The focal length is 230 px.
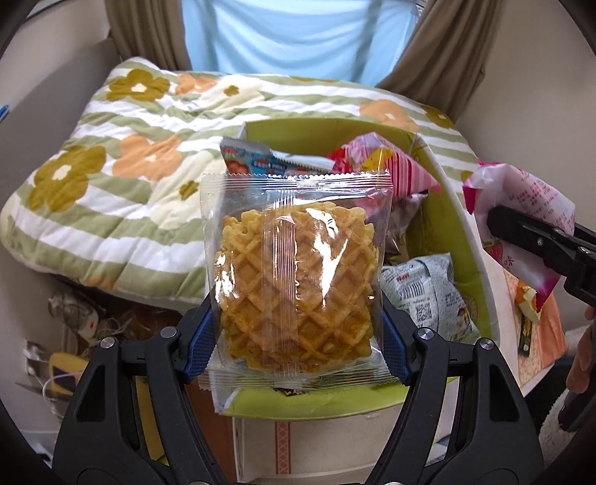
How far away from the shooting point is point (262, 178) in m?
0.128

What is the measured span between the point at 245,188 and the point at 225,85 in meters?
0.872

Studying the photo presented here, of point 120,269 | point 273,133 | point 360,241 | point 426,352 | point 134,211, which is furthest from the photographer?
point 134,211

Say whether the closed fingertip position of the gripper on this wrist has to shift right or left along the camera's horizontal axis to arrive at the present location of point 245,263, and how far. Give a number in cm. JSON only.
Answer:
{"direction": "left", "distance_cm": 2.3}

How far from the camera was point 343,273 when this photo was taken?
96 millimetres

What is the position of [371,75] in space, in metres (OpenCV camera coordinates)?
(0.414, -0.868, 1.034)

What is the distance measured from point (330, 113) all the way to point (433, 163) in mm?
635

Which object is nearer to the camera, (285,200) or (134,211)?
(285,200)

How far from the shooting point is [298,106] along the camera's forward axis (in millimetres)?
777

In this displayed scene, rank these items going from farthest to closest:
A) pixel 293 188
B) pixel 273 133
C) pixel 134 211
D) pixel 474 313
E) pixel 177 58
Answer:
pixel 177 58, pixel 134 211, pixel 273 133, pixel 474 313, pixel 293 188

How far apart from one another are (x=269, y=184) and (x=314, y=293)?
0.213 ft

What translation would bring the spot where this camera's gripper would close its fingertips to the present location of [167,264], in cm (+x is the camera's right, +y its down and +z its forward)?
(-26.8, 3.7, 28.2)

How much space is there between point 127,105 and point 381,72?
48.80 inches

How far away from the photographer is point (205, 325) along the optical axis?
0.280 ft

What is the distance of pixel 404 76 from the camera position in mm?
929

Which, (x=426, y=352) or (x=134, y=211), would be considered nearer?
(x=426, y=352)

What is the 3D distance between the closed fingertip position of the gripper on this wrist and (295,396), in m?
0.083

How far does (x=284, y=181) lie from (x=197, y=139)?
2.061 ft

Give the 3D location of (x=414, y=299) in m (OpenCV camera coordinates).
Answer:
(0.088, 0.053, 0.153)

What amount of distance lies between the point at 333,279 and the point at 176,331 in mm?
69

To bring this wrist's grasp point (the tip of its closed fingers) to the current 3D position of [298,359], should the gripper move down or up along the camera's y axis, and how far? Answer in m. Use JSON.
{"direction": "down", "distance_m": 0.019}

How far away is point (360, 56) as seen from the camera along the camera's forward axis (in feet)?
3.102

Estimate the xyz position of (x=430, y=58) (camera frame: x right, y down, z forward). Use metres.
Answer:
(0.710, -0.915, 0.816)

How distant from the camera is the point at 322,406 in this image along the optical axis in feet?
0.379

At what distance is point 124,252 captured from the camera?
39.9 cm

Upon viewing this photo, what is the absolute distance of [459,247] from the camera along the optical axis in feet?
0.662

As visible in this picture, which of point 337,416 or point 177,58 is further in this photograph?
point 177,58
